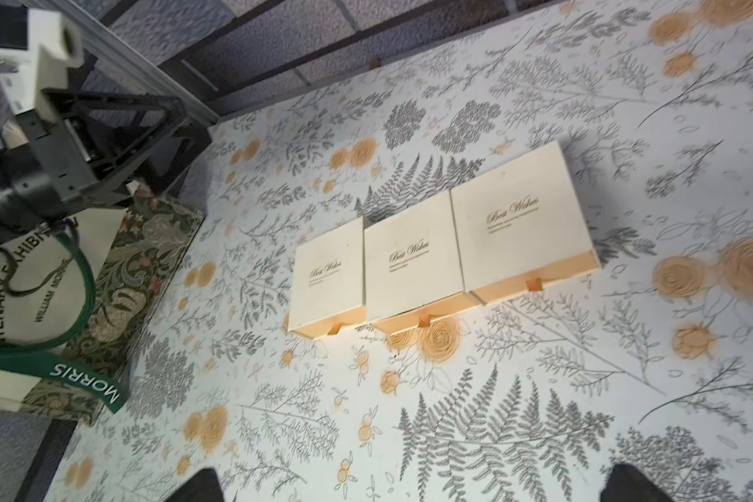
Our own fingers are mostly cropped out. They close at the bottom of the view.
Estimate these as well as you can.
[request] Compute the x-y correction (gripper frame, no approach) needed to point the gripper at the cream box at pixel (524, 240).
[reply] 7.9 cm right, 2.3 cm down
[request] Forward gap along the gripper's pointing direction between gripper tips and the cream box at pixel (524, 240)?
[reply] around 19.6 cm
